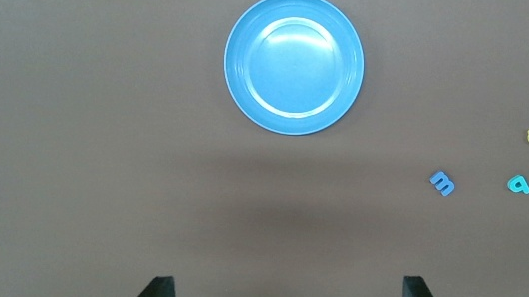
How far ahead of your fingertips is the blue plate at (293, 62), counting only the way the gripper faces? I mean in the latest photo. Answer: 41.0 cm
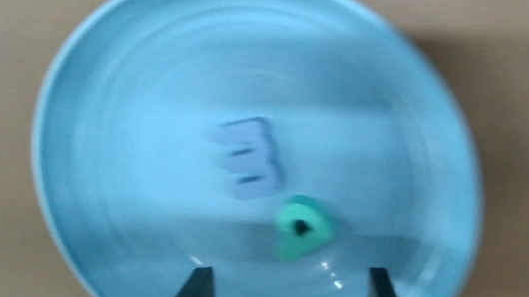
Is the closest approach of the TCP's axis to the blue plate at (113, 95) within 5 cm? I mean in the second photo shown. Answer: No
